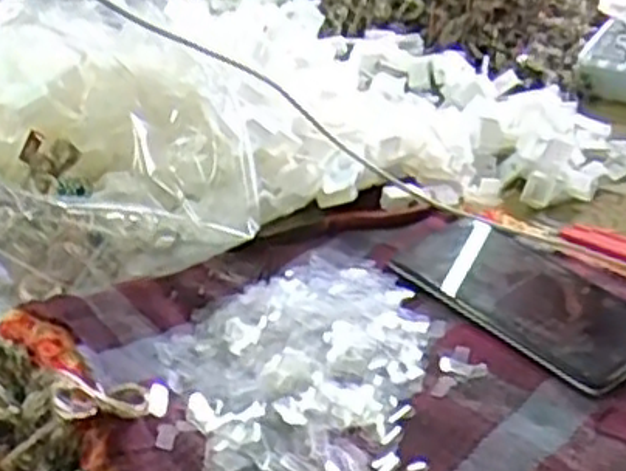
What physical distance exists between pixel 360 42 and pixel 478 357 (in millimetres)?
419

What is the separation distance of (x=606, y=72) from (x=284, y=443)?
565 mm

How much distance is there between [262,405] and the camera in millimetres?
455

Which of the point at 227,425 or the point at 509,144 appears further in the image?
the point at 509,144

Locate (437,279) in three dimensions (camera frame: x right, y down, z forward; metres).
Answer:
(0.075, 0.027, 0.549)

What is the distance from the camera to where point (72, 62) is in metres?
0.641

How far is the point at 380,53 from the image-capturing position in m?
0.831

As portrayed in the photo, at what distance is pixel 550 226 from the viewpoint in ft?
2.046

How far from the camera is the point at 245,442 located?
43.9 centimetres

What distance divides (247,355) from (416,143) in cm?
23.3

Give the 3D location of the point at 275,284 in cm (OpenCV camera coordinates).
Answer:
(-2.2, 2.9, 53.8)

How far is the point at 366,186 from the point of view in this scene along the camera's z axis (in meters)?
0.639

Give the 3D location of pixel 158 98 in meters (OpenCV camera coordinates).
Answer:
(-0.108, -0.096, 0.639)

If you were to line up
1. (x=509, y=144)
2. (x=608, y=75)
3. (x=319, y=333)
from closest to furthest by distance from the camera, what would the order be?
1. (x=319, y=333)
2. (x=509, y=144)
3. (x=608, y=75)

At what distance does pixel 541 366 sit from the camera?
482 mm

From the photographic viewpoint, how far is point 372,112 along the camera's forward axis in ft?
2.181

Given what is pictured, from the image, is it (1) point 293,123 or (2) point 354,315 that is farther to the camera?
(1) point 293,123

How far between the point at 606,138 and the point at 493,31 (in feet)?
0.705

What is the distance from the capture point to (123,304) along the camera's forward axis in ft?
1.680

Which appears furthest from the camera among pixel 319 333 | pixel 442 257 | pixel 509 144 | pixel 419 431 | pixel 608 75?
pixel 608 75

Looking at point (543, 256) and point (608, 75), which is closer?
point (543, 256)

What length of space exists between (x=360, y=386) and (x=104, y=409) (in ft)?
0.428

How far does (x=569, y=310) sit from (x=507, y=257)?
2.54 inches
